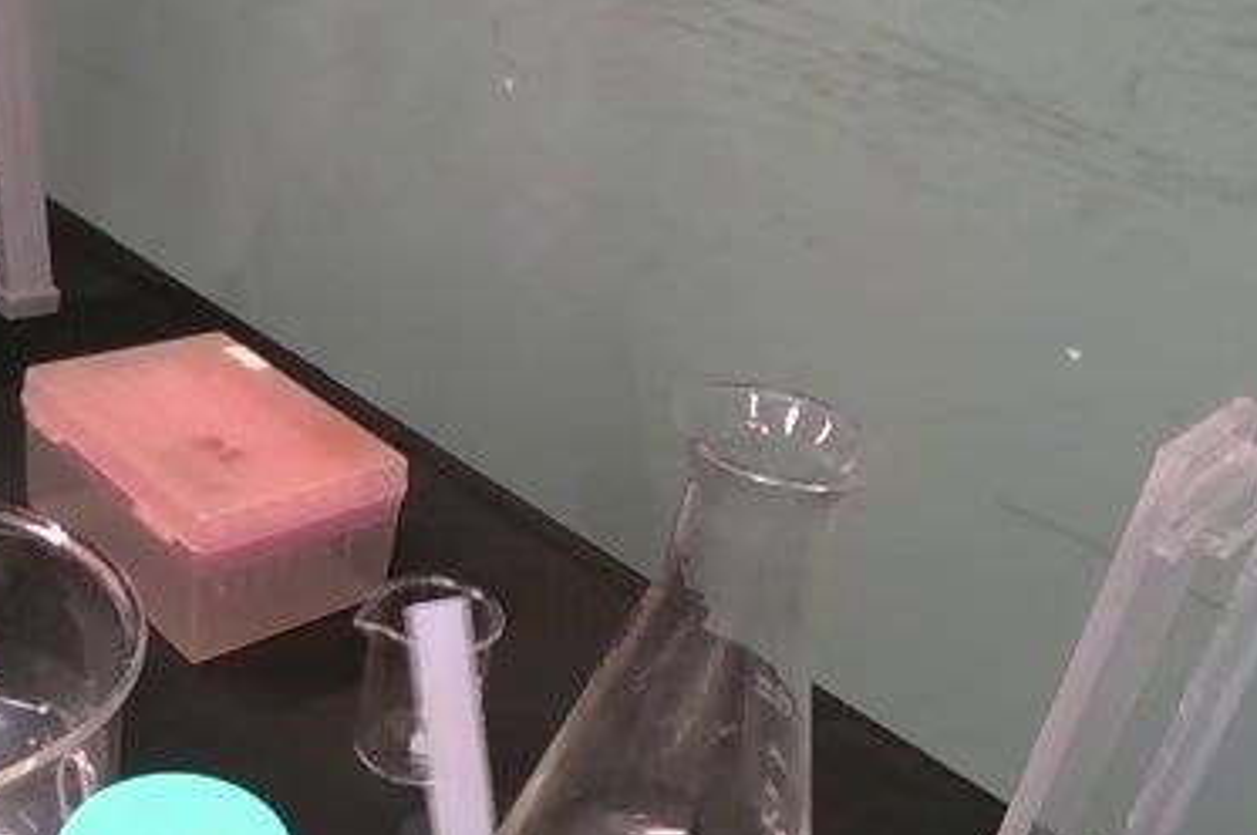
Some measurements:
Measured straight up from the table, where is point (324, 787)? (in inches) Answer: About 0.0 inches.
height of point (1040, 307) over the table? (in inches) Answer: About 2.9 inches.
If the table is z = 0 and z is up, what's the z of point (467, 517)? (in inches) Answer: About 0.0 inches.
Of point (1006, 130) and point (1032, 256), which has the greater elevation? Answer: Point (1006, 130).
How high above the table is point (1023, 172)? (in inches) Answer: About 5.2 inches.
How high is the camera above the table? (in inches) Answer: About 10.8 inches.
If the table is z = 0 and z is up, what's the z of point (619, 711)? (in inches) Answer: About 3.2 inches.
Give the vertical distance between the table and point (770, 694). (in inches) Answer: About 3.8 inches.
